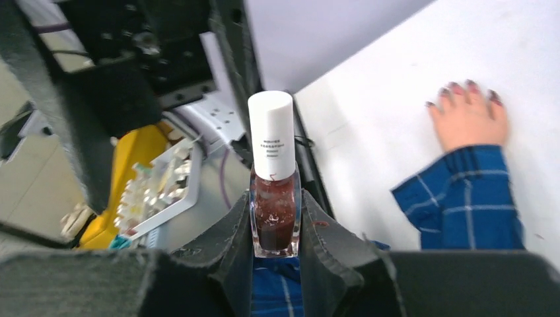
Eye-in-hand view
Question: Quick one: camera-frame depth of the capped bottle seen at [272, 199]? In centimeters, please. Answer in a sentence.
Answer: The capped bottle seen at [272, 199] sits 11.0 centimeters from the camera.

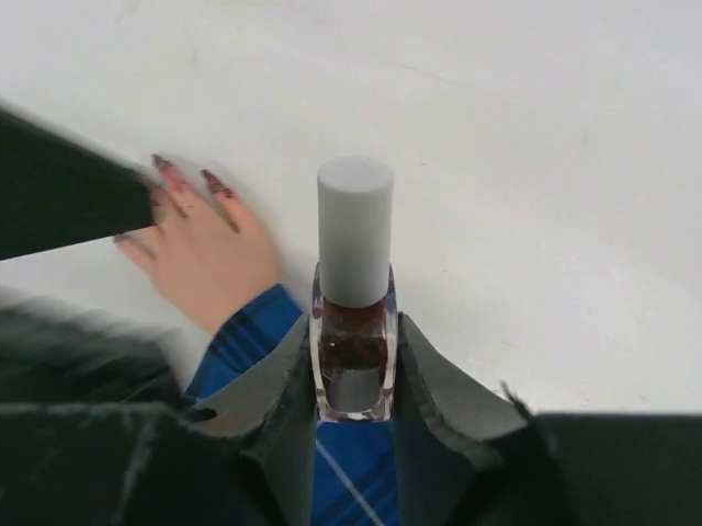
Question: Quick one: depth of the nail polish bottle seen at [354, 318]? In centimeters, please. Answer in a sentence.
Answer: The nail polish bottle seen at [354, 318] sits 10.7 centimeters from the camera.

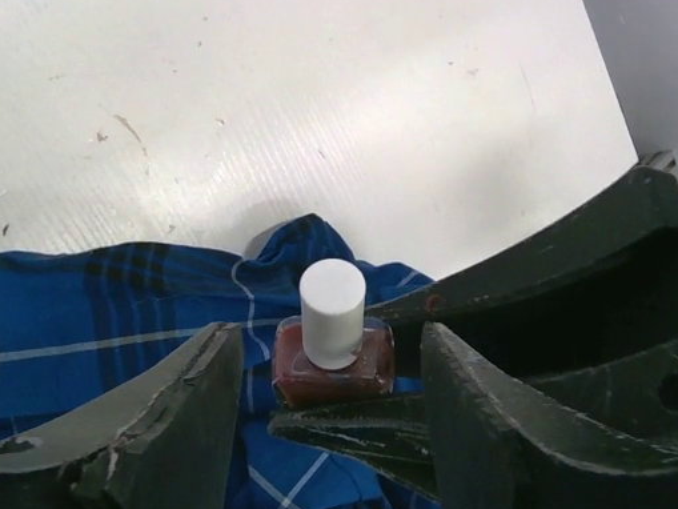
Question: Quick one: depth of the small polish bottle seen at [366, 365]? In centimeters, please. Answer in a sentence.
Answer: The small polish bottle seen at [366, 365] sits 16.0 centimeters from the camera.

